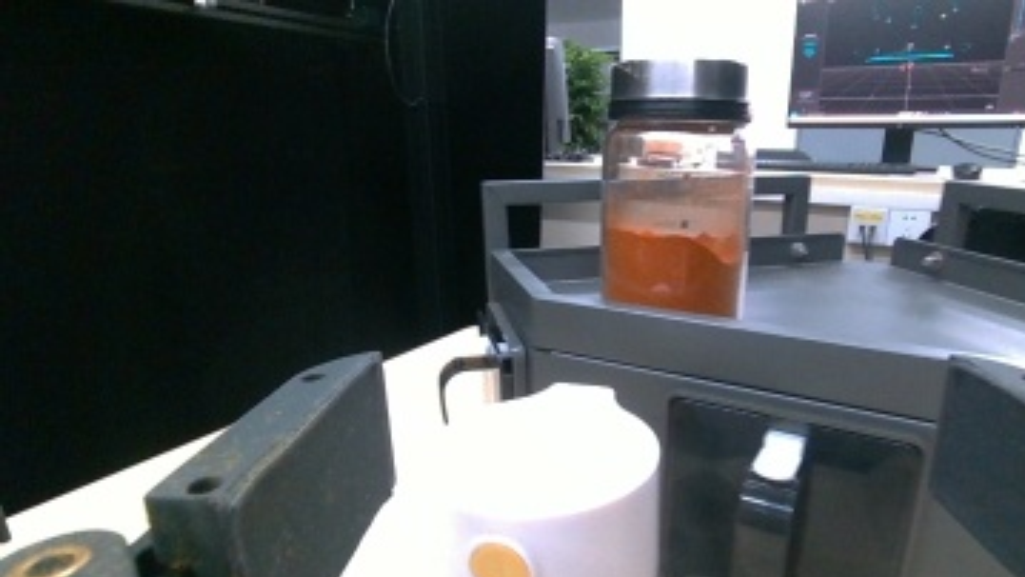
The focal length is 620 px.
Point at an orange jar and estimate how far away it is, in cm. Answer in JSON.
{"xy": [678, 195], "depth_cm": 24.6}
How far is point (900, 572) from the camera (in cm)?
20.0
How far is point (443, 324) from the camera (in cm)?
165.7
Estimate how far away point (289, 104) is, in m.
1.331
